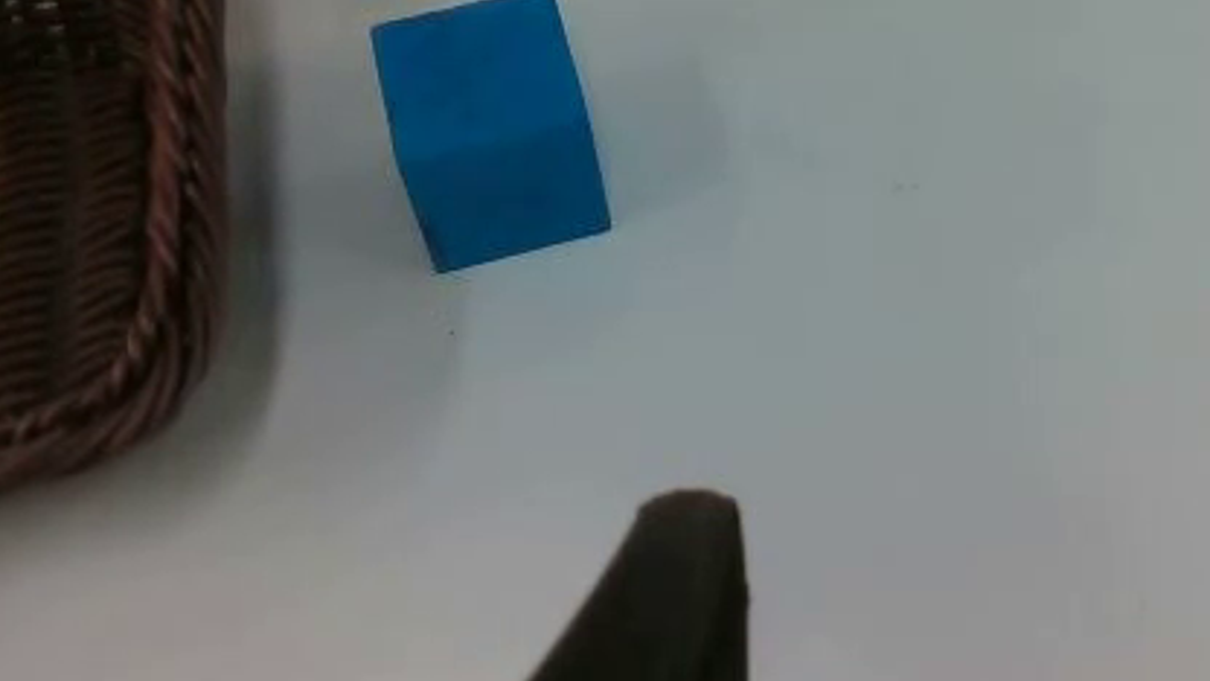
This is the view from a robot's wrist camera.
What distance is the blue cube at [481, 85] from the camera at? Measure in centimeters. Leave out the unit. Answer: 45.1
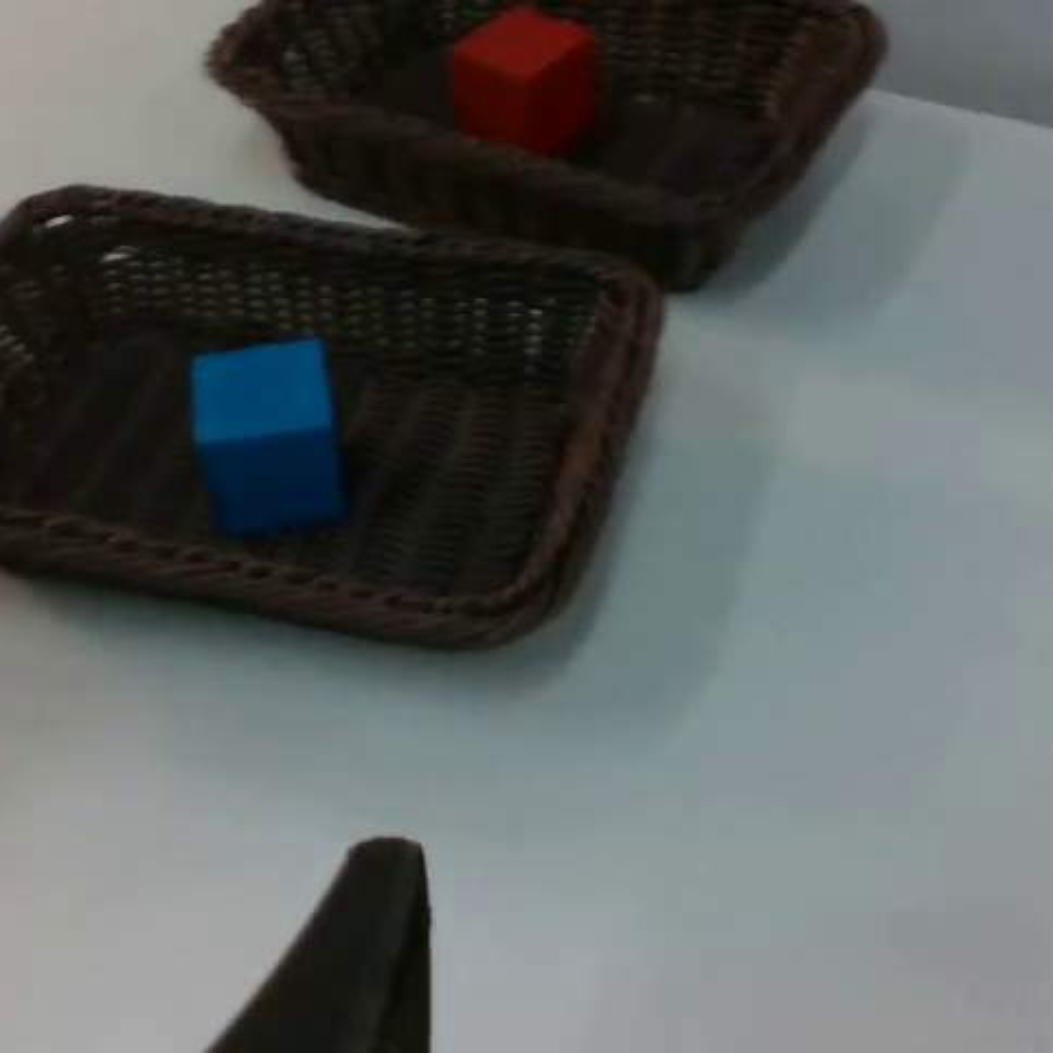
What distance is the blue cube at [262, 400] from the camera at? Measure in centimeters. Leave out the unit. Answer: 48.9
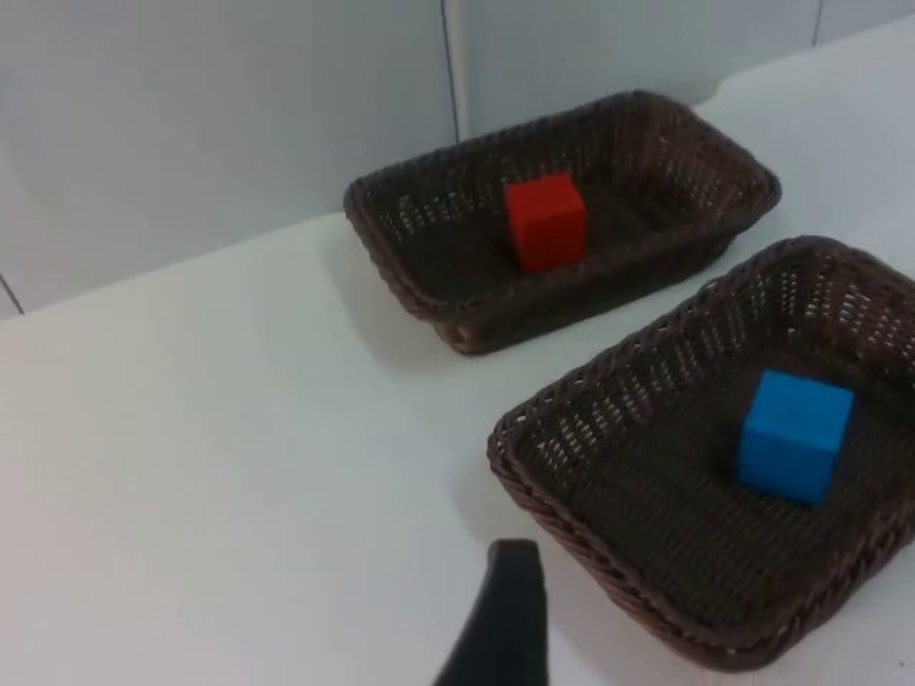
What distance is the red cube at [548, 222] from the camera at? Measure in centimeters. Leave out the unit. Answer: 63.8
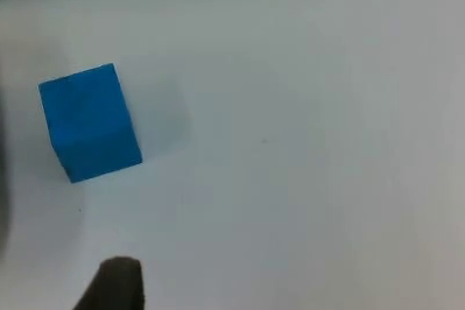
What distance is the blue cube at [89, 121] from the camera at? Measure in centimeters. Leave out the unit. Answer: 42.4
